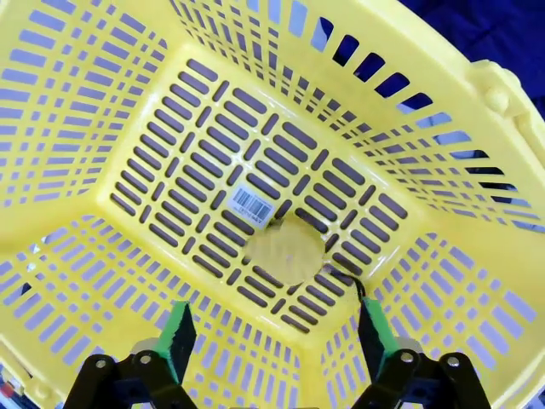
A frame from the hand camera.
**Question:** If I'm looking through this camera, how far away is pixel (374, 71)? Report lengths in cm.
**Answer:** 11.8 cm

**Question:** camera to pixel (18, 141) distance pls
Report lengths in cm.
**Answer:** 15.2 cm

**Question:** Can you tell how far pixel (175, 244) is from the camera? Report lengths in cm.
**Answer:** 29.3 cm

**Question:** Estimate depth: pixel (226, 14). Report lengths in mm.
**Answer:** 146 mm

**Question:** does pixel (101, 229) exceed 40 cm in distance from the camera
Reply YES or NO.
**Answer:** NO

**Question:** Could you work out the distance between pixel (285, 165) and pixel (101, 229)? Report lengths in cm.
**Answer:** 18.5 cm

